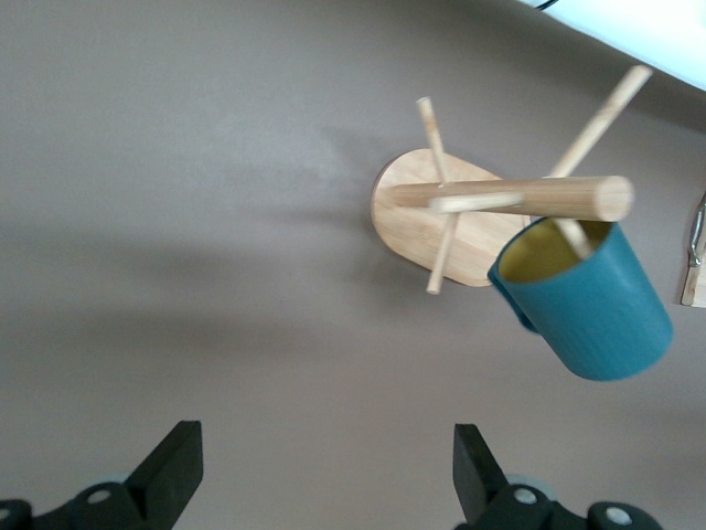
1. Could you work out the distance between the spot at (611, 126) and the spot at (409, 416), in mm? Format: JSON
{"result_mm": 466}
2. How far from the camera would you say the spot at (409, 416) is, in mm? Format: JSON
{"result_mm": 545}
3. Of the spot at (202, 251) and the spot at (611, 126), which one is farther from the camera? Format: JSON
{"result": "spot at (611, 126)"}
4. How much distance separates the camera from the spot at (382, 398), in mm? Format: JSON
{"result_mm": 528}
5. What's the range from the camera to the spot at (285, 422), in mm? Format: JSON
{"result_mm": 495}
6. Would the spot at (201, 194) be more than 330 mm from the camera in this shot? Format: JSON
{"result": true}
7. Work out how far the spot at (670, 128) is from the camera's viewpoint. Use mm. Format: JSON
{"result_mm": 595}
